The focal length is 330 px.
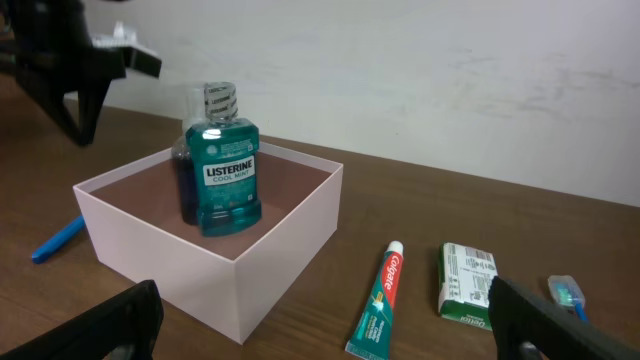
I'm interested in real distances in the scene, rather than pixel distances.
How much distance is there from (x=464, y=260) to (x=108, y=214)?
342 mm

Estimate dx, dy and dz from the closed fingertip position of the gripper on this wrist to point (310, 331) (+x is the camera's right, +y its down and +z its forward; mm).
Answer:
(-6, 99, 189)

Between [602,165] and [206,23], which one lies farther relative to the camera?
[206,23]

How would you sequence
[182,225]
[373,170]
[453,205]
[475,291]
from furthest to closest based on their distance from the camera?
[373,170], [453,205], [182,225], [475,291]

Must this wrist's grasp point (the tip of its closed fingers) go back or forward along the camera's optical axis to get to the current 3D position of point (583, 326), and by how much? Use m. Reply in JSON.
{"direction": "back", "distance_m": 0.029}

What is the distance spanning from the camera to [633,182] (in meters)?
0.508

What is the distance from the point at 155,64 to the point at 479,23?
0.459 m

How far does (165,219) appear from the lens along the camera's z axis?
0.403m

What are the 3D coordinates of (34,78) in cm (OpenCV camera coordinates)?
(-25.6, -9.1, 29.2)

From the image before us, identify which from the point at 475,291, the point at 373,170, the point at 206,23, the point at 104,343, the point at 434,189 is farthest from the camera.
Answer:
the point at 206,23

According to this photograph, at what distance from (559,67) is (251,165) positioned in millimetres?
472

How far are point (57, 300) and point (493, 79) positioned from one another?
2.047 ft

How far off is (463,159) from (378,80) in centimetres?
20.8

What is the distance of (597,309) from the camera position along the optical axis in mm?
325

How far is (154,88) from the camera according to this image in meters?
0.745

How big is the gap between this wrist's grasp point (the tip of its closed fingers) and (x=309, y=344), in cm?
20.6

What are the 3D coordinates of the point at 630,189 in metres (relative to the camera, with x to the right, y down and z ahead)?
(0.500, 0.017, 0.513)

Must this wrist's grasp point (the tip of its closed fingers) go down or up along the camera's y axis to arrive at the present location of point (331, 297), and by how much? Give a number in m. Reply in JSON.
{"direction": "down", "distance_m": 0.082}

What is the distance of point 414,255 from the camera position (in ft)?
1.249

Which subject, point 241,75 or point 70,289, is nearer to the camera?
point 70,289

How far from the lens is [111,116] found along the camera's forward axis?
2.465 ft

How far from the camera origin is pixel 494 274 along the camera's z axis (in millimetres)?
319

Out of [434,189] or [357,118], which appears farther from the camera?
[357,118]

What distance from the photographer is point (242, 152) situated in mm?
349

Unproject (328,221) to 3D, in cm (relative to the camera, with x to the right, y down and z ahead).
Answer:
(1.3, 5.0, 38.1)

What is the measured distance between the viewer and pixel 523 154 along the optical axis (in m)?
0.544

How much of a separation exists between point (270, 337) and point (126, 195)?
20.9 centimetres
